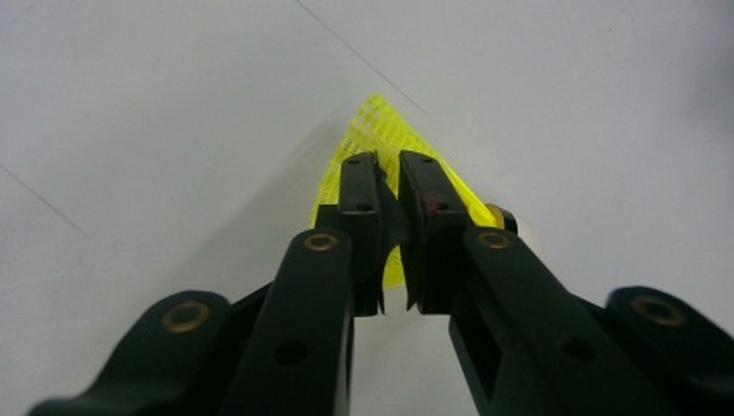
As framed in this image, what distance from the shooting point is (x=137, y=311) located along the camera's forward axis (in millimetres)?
128

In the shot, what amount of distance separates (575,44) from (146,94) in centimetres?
18.8

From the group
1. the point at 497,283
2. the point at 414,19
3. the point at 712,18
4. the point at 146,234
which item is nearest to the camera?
the point at 497,283

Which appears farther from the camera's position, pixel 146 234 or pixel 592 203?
pixel 592 203

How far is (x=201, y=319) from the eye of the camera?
6.1 cm

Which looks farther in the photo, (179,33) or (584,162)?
(584,162)

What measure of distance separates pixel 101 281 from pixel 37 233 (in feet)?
0.088

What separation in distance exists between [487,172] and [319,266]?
0.109 metres

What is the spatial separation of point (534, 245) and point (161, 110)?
0.156 meters

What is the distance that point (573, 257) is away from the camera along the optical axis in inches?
6.24

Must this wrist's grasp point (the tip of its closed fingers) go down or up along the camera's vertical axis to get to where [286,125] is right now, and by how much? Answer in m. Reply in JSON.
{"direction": "up", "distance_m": 0.028}

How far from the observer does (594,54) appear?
17.7cm

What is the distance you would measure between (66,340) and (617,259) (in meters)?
0.212

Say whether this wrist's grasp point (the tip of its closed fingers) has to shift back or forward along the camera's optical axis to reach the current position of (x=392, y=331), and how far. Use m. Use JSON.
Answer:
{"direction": "forward", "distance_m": 0.033}

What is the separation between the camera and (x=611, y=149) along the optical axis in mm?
170

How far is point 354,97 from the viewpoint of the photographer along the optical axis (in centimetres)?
15.3

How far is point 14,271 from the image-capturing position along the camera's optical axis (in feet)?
0.405

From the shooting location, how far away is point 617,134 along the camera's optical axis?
17.2 cm

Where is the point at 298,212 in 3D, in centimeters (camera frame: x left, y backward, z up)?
(2.6, -14.2, -0.1)

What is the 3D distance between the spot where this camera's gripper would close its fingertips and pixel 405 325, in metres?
0.061

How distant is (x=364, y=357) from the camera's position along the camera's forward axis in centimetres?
13.8

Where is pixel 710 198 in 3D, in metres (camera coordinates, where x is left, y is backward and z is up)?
(-0.161, -0.175, 0.005)

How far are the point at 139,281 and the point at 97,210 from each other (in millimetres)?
29

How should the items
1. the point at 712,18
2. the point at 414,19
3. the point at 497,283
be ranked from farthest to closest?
1. the point at 712,18
2. the point at 414,19
3. the point at 497,283

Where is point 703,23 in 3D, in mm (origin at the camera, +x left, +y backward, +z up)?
(-172, -191, 95)

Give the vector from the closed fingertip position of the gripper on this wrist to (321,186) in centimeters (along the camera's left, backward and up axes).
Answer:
(2.2, -3.5, 0.4)

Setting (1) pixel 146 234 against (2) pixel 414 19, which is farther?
(2) pixel 414 19
